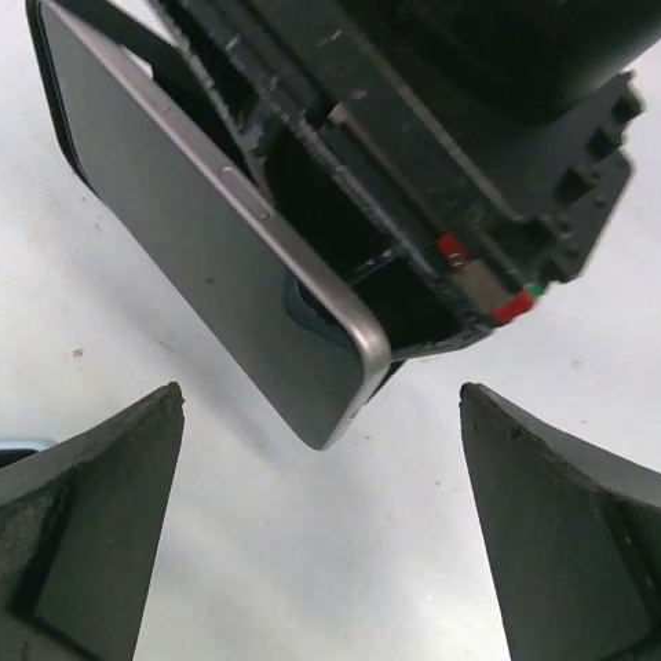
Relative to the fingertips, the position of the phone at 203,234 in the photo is higher.
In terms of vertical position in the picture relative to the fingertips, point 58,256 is further up.
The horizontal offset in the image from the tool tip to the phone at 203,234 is 31 mm to the left.
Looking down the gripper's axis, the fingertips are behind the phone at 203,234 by 29 mm.
